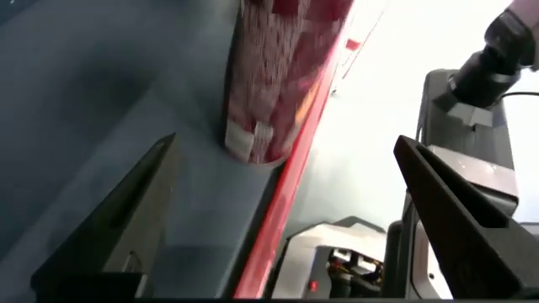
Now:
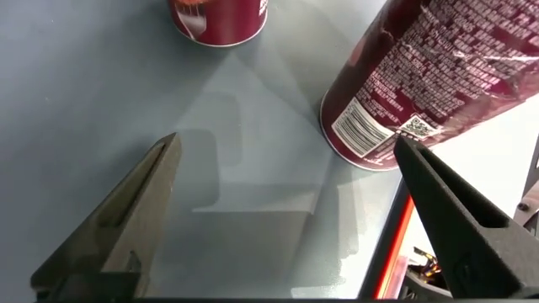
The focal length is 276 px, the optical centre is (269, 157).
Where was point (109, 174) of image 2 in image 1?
[66, 174]
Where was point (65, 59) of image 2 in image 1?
[31, 99]
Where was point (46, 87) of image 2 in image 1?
[16, 119]
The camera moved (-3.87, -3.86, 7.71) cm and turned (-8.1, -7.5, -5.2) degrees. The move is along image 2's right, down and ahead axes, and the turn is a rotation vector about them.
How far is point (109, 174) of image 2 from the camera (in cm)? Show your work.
Match in image 1: (66, 174)
Lens distortion: small
Without the rotation = (66, 174) rotated by (8.1, 7.5, 5.2) degrees = (117, 120)
Disparity in y = 120 − 174 = -54 px
Pixels from centre = 120 − 157 = -37 px
Depth = (focal length × move down − pixels from centre × move ahead) / disparity = (276 × (-3.86) − (-37) × 7.71) / (-54) = (-1065.36 − (-285.27)) / (-54) = -780.09 / (-54) = 14.4 cm
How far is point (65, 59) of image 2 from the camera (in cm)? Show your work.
Match in image 1: (31, 99)
Lens distortion: small
Without the rotation = (31, 99) rotated by (8.1, 7.5, 5.2) degrees = (87, 45)
Disparity in x = 87 − 65 = 22 px
Pixels from centre = 87 − 269 = -182 px
Depth = (focal length × move right − pixels from centre × move ahead) / disparity = (276 × (-3.87) − (-182) × 7.71) / 22 = (-1068.12 − (-1403.22)) / 22 = 335.1 / 22 = 15.2 cm
